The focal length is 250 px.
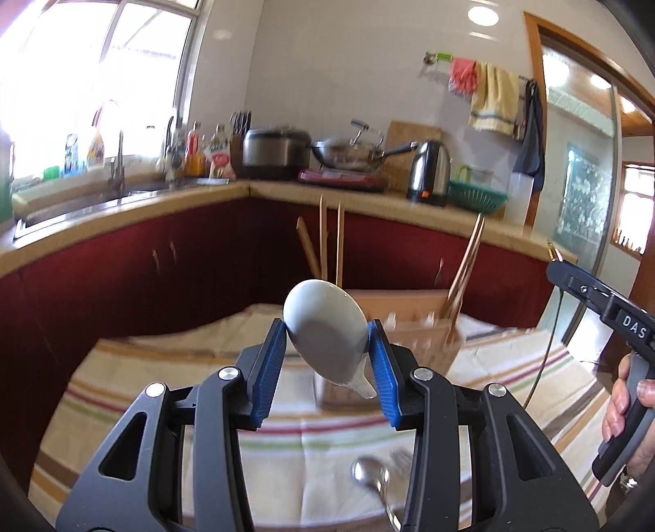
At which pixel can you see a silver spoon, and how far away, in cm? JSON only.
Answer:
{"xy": [373, 475], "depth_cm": 19.6}

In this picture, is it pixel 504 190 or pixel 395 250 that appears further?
pixel 504 190

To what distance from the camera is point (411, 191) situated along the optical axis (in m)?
0.826

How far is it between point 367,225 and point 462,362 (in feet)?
1.570

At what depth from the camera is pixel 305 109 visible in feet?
4.107

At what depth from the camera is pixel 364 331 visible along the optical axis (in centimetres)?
11.6

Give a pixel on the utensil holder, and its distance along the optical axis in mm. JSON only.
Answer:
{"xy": [414, 327], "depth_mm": 237}

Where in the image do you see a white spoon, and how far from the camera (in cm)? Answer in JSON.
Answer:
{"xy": [326, 327], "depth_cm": 11.1}

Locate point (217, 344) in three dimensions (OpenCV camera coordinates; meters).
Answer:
(-0.197, 0.143, 0.402)

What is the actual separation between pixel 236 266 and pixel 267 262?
0.118 metres

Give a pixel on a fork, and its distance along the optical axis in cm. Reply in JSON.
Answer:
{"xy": [399, 458], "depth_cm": 22.0}

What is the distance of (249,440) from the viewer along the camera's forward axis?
0.755 feet

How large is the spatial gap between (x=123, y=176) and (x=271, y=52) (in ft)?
3.999

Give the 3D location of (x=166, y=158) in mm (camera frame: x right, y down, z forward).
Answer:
(-745, -488, 914)

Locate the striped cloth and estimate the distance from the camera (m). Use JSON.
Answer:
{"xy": [287, 442], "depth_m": 0.236}

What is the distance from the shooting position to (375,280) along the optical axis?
78.1 centimetres

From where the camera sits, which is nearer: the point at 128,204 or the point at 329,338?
the point at 329,338

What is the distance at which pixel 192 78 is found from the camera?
949 millimetres

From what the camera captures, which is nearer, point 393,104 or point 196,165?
point 196,165

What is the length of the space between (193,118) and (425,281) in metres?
1.379

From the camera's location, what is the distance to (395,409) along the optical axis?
0.064 meters

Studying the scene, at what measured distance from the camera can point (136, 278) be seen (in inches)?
19.66
